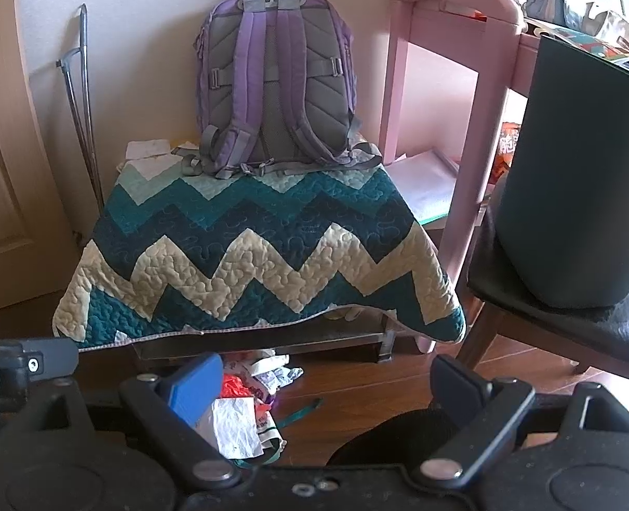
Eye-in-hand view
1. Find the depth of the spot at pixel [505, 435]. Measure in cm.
6.3 cm
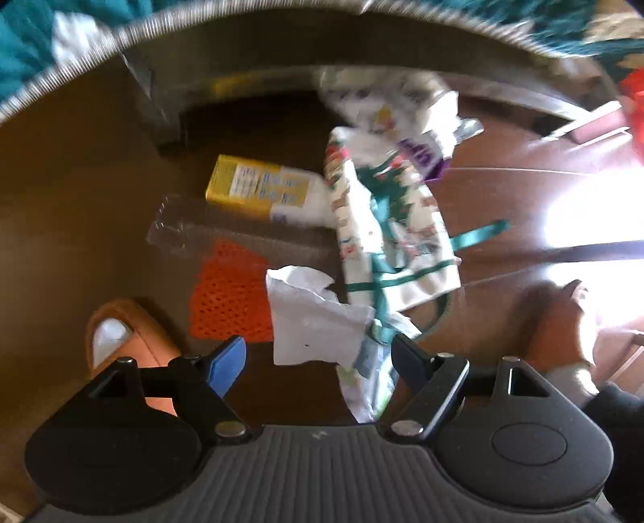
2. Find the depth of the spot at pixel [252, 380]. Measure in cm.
29.6 cm
